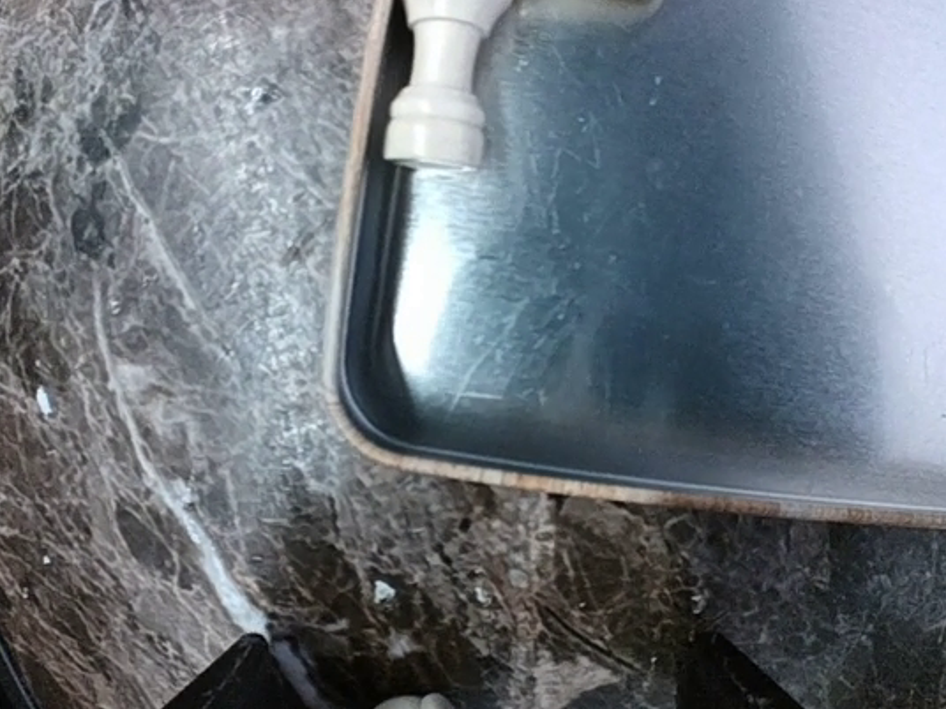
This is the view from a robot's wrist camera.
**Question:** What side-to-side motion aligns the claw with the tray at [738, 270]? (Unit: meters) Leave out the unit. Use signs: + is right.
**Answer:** 0.038

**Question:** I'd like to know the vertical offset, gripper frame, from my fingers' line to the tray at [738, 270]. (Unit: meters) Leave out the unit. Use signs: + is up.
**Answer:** 0.064

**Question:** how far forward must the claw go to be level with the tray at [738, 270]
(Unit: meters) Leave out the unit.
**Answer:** 0.019

